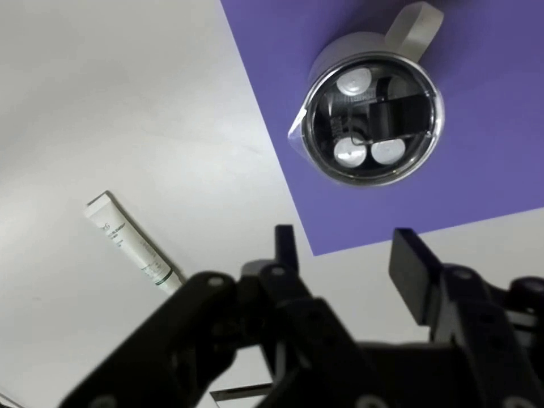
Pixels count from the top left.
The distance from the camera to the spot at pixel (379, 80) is 0.251 m.
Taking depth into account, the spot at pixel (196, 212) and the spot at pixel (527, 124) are 0.303 m apart.
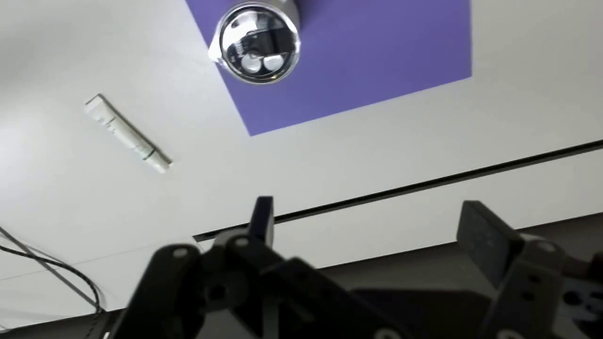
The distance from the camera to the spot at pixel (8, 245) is 0.686 m.
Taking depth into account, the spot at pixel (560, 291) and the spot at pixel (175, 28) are 0.466 m apart.
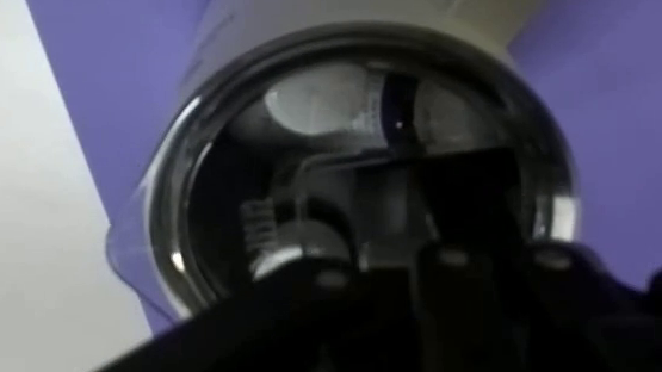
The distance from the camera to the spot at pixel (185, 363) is 0.103 m.
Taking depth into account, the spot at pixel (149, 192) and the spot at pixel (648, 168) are 0.177 m apart.
